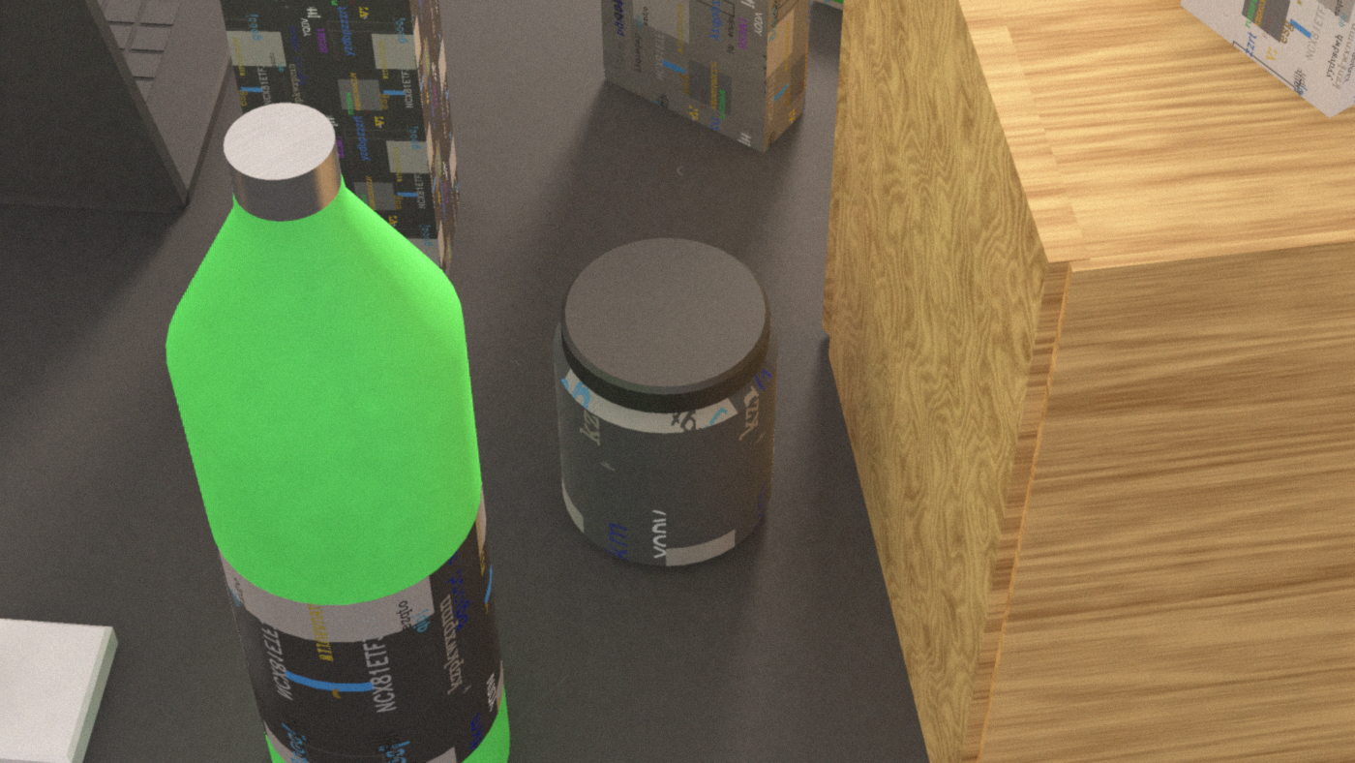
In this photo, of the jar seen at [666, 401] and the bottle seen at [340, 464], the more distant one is the jar.
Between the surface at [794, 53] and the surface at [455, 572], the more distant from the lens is the surface at [794, 53].
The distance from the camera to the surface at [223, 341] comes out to 65 cm.
